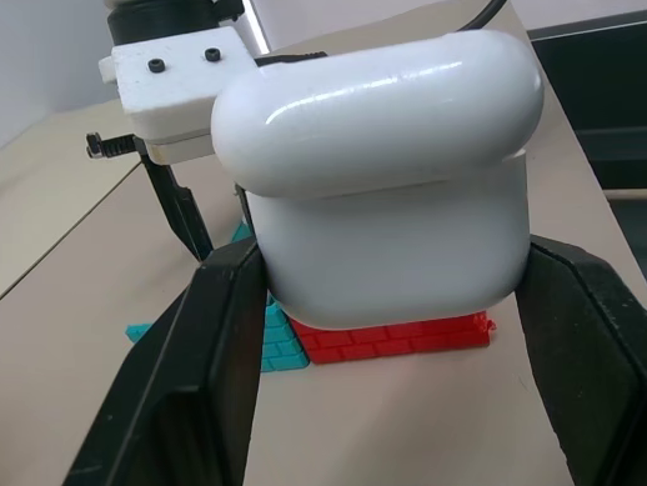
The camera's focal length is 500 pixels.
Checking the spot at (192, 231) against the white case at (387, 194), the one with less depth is the white case at (387, 194).
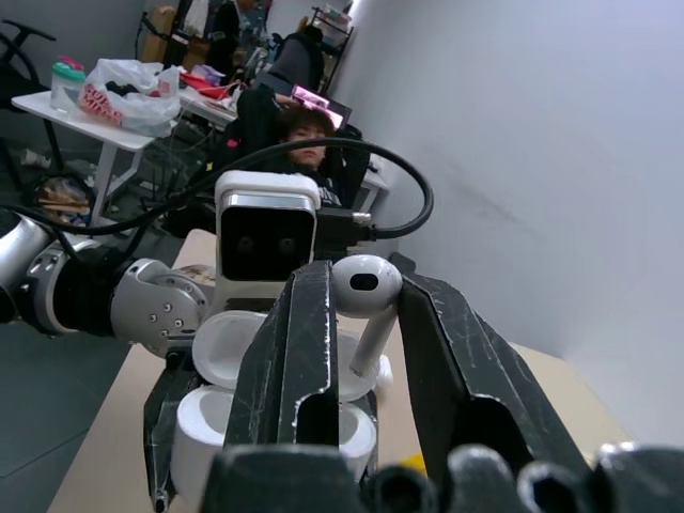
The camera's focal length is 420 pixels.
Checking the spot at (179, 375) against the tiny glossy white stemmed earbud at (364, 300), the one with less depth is the tiny glossy white stemmed earbud at (364, 300).
